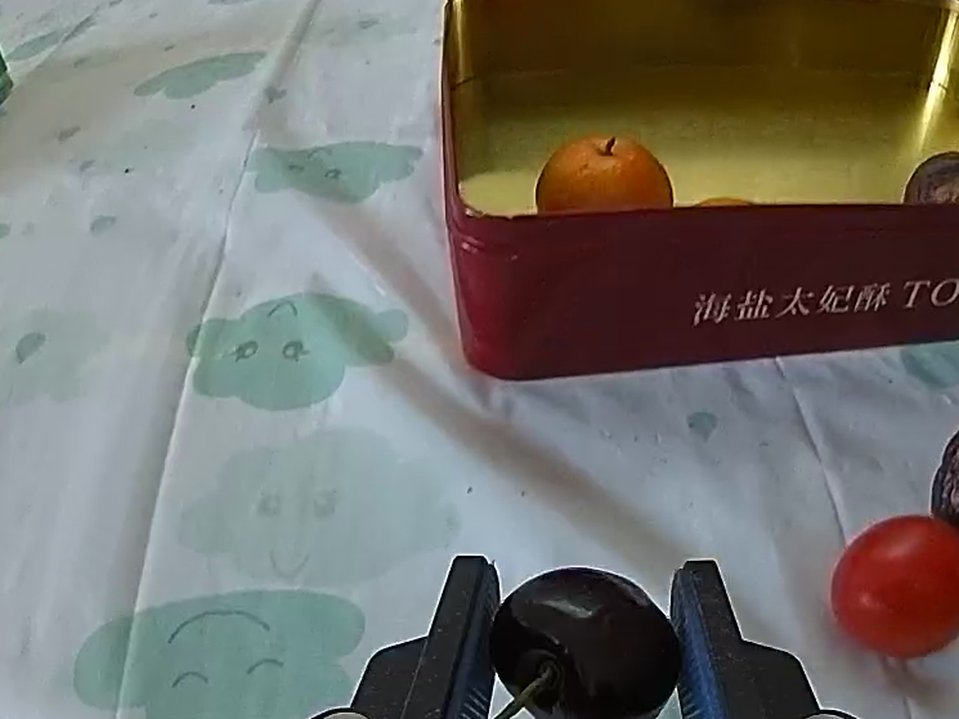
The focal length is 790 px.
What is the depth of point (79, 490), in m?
0.18
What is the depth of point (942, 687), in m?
0.15
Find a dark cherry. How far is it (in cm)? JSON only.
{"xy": [587, 621], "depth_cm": 10.4}
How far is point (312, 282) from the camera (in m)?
0.23
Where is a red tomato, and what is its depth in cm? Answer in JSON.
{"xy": [901, 593], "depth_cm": 14.4}
